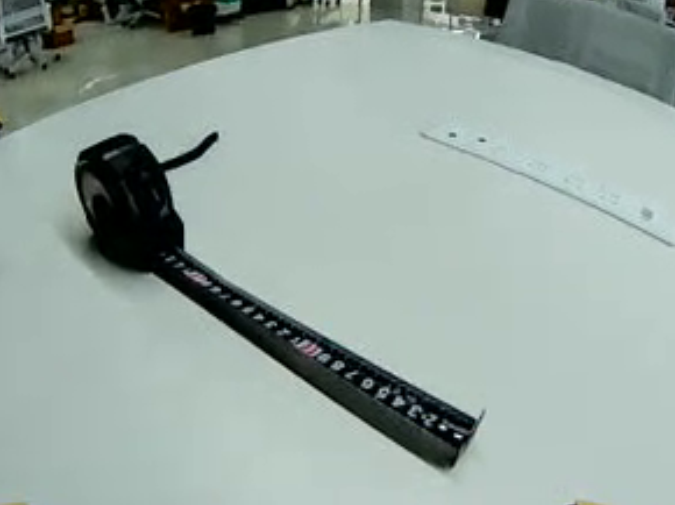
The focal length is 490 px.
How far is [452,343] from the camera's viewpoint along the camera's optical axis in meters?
0.293

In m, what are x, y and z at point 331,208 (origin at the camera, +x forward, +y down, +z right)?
(0.408, -0.037, -0.005)

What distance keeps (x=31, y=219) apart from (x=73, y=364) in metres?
0.199

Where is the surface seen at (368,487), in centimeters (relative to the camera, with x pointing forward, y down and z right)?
(21.6, 11.2, 1.6)

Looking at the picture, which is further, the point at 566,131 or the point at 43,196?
the point at 566,131

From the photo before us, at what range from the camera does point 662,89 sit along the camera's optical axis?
2.714ft

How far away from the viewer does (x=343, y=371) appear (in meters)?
0.262

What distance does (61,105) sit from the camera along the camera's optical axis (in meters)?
2.731

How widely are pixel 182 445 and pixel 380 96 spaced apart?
53.5 cm

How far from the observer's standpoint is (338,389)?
0.833 feet

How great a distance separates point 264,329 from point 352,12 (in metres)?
5.085

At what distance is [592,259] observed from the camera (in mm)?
370

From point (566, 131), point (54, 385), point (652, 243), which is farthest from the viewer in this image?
point (566, 131)

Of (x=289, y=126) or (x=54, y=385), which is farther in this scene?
(x=289, y=126)

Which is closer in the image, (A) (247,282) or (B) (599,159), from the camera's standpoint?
(A) (247,282)

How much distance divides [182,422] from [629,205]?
0.460 m

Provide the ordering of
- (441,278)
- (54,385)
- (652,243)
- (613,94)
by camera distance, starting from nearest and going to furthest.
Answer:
(54,385) < (441,278) < (652,243) < (613,94)

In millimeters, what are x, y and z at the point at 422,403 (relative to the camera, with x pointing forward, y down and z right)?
(242, 77, 44)

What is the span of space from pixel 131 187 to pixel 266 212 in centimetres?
12.3

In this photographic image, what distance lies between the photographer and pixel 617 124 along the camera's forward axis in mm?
650

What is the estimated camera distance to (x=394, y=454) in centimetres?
23.1

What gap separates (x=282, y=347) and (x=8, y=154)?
0.475 meters

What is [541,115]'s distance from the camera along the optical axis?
0.636 meters
